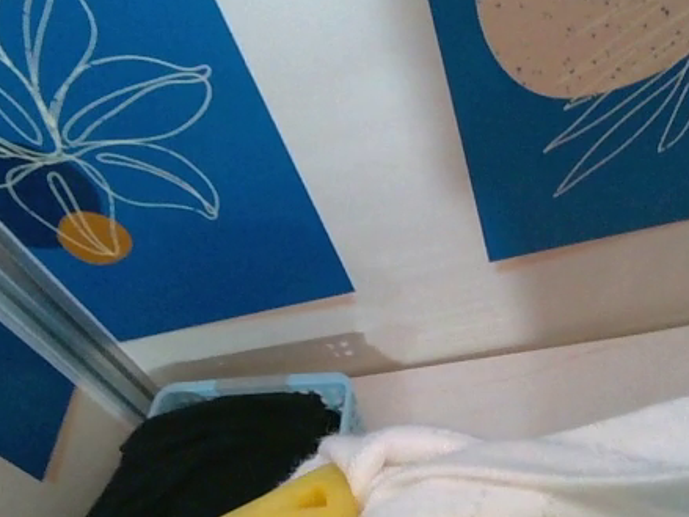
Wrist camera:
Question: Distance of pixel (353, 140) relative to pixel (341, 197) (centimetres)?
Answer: approx. 5.4 cm

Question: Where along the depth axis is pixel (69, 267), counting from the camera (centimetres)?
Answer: approx. 54.4 cm

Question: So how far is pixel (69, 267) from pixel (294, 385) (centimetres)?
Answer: approx. 22.6 cm

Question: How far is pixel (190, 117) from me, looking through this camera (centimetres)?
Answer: approx. 43.6 cm

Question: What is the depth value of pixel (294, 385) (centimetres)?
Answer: approx. 57.9 cm

